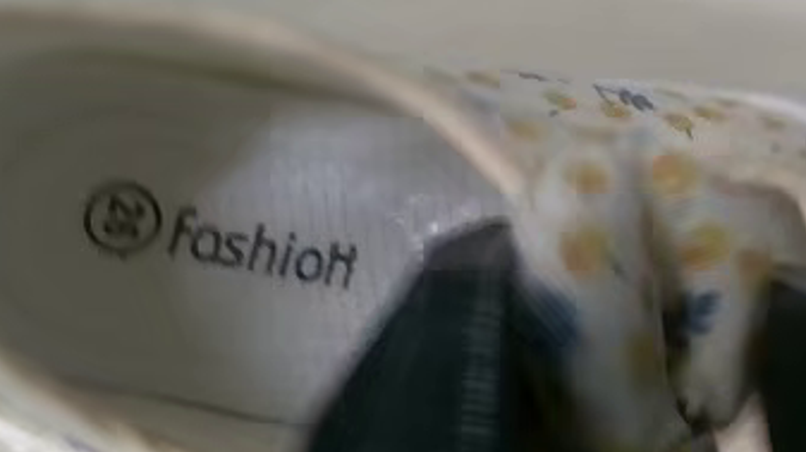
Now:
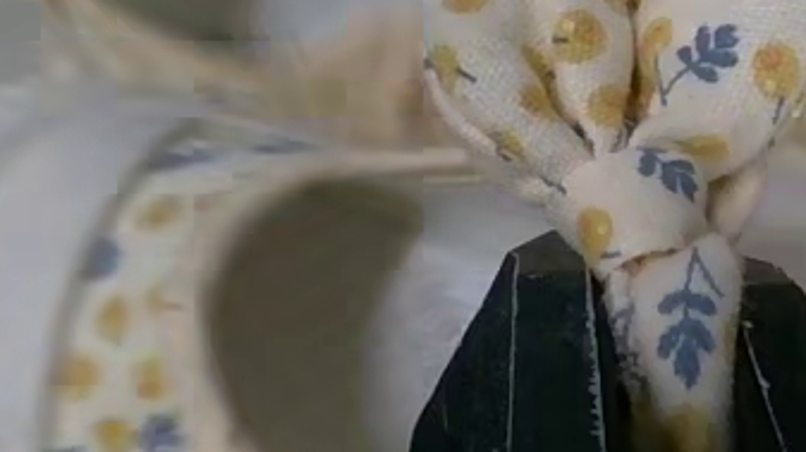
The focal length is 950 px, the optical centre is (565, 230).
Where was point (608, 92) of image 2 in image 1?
moved
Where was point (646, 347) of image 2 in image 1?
moved
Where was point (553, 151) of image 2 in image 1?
moved
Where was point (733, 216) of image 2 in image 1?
moved
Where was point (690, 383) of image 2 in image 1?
moved
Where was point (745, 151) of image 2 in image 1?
moved
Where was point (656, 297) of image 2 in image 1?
moved
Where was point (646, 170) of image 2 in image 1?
moved
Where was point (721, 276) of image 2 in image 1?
moved
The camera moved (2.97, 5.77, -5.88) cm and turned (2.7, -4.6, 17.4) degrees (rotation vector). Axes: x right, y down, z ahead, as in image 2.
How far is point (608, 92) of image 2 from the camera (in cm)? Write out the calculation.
Match in image 1: it moved, so can't triangulate
Depth by eye ≈ 9.3 cm
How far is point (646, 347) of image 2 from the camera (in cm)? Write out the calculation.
Match in image 1: it moved, so can't triangulate
Depth by eye ≈ 7.5 cm
